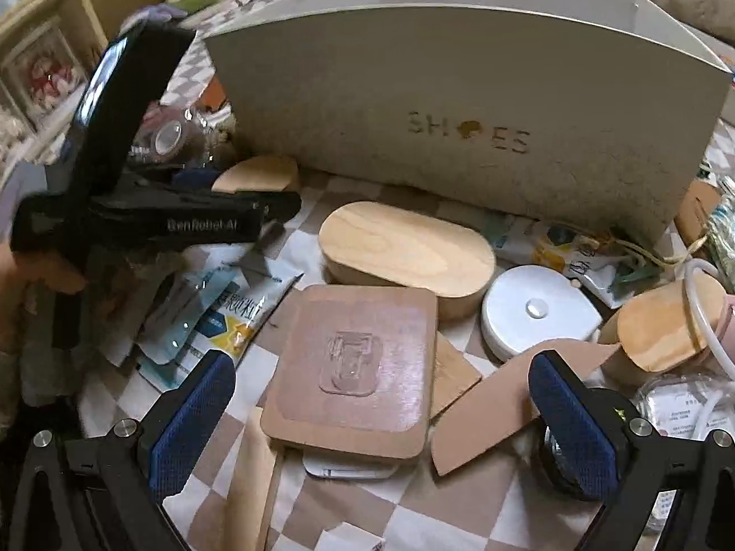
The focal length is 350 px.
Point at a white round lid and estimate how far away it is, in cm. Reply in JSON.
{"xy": [529, 306], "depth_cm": 15.1}
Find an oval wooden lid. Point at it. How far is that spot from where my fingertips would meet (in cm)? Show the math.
Where the fingertips would meet: at (387, 348), depth: about 12.9 cm
Oval wooden lid: at (395, 245), depth: about 16.8 cm
Ahead = object depth - fingertip depth = 16.8 - 12.9 = 3.9 cm
Right of the fingertips: about 0.4 cm
Down from the fingertips: about -4.0 cm
Straight-line distance = sqrt(ahead^2 + right^2 + down^2) = sqrt(3.9^2 + 0.4^2 + (-4.0)^2) = 5.6 cm
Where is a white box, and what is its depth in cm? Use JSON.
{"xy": [517, 90], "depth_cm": 13.5}
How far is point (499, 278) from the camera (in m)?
0.164
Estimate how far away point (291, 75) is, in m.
0.184
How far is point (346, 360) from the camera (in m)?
0.134
